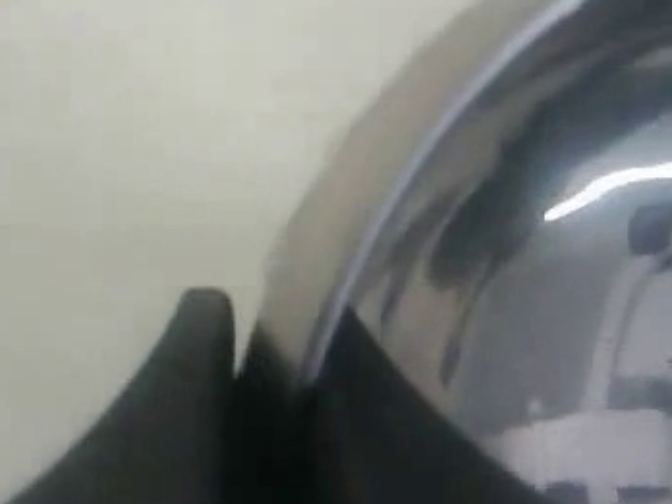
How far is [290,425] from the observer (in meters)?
0.093

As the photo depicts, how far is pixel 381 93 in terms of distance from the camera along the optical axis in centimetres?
20.7

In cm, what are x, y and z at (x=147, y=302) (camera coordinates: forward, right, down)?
(19.9, -4.0, 1.1)

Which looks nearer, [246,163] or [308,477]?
[308,477]

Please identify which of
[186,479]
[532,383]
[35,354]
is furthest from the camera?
[35,354]

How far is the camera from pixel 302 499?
0.256 feet

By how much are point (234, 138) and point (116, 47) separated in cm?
3.1

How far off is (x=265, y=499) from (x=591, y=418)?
8.2 cm

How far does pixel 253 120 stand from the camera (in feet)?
0.661

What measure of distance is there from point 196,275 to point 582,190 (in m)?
0.081

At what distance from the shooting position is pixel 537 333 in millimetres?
164

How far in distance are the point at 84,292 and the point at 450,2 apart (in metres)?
0.102

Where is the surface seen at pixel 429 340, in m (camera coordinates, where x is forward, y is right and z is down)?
(0.158, 0.015, 0.014)

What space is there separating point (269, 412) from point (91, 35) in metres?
0.119

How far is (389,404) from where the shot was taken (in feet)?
0.310

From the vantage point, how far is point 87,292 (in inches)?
7.70

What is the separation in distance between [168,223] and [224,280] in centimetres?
1.7

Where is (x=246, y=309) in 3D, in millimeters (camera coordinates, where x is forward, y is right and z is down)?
(204, -19, 12)

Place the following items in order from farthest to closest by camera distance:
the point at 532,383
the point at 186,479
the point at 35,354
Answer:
the point at 35,354 → the point at 532,383 → the point at 186,479

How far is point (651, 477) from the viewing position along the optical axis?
6.64 inches

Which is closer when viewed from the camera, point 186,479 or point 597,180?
point 186,479

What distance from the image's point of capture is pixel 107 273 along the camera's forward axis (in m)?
0.196

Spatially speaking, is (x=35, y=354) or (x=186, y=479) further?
(x=35, y=354)
